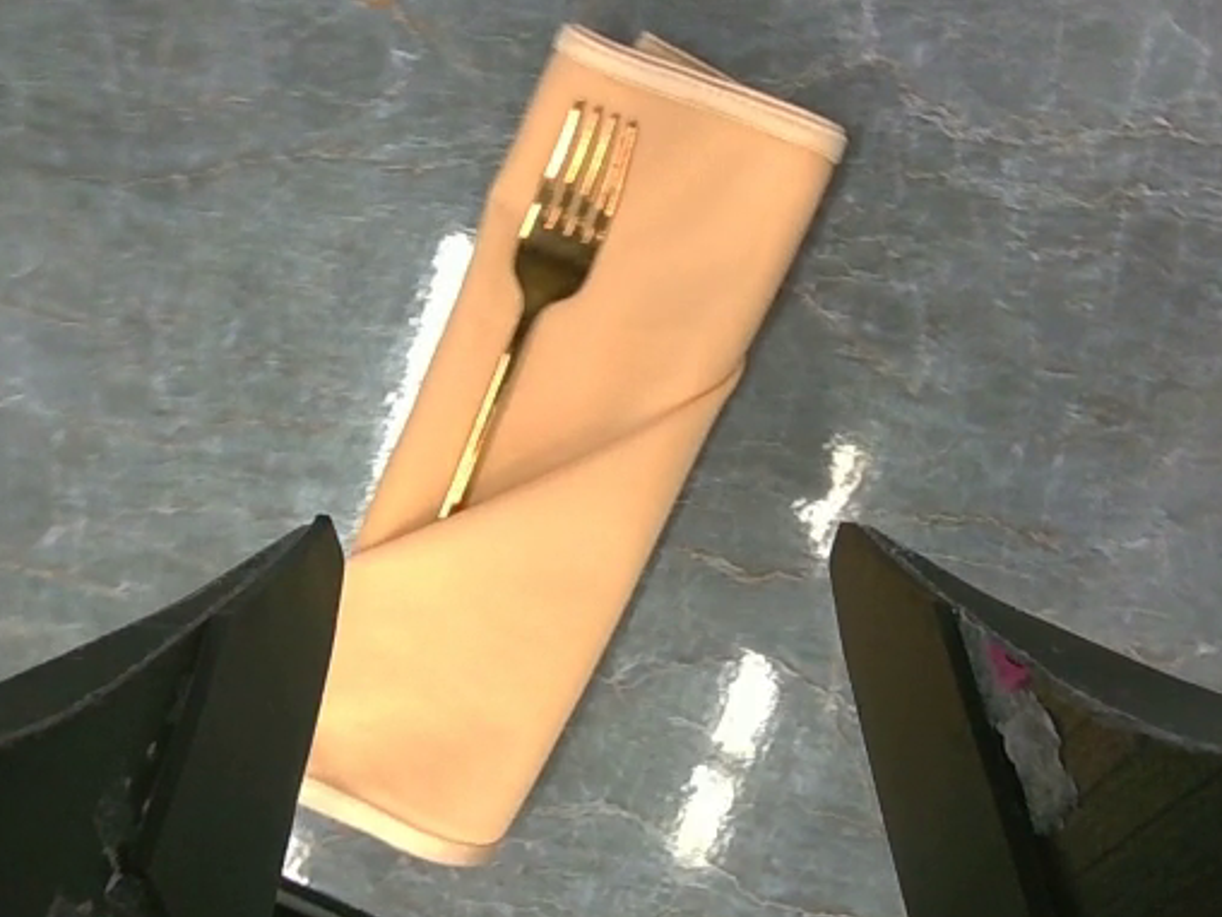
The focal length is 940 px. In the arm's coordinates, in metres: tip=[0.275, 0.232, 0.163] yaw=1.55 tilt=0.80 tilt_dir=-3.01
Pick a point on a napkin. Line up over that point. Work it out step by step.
Napkin: at (482, 612)
Where the gripper would land: (655, 453)
Gap right in the image ≈ -0.053 m
Gap up in the image ≈ -0.050 m
Image right, in the arm's axes = (cos(yaw), sin(yaw)) = (cos(1.55), sin(1.55)) = (0.021, 1.000)
Image up, in the arm's axes = (-sin(yaw), cos(yaw)) = (-1.000, 0.021)
Move = gap right × image right + gap up × image up = -0.053 × (0.021, 1.000) + (-0.050) × (-1.000, 0.021) = (0.049, -0.054) m
Goal = tip + move = (0.275, 0.232) + (0.049, -0.054) = (0.324, 0.178) m
Distance to move = √(0.049² + (-0.054)²) = 0.073 m
Lined up to begin with (within 0.02 m)? 0.073 ≥ 0.02, so no
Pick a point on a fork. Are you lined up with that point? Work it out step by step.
Fork: at (571, 210)
Where the gripper would land: (655, 453)
Gap right in the image ≈ -0.026 m
Gap up in the image ≈ 0.071 m
Image right, in the arm's axes = (cos(yaw), sin(yaw)) = (cos(1.55), sin(1.55)) = (0.021, 1.000)
Image up, in the arm's axes = (-sin(yaw), cos(yaw)) = (-1.000, 0.021)
Move = gap right × image right + gap up × image up = -0.026 × (0.021, 1.000) + 0.071 × (-1.000, 0.021) = (-0.072, -0.025) m
Goal = tip + move = (0.275, 0.232) + (-0.072, -0.025) = (0.203, 0.207) m
Distance to move = √((-0.072)² + (-0.025)²) = 0.076 m
Lined up (within 0.02 m)? 0.076 ≥ 0.02, so no
